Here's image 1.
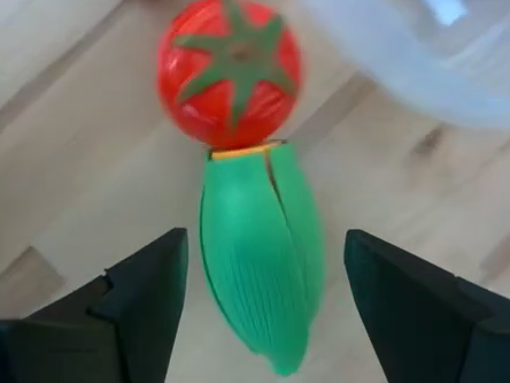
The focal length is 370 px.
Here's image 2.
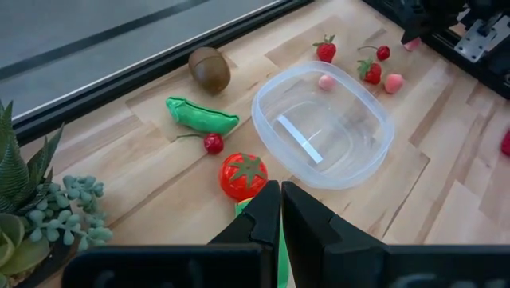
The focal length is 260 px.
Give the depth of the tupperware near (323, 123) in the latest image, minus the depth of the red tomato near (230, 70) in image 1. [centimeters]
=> 25.9 centimetres
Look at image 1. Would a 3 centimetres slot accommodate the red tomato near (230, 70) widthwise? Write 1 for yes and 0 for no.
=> 0
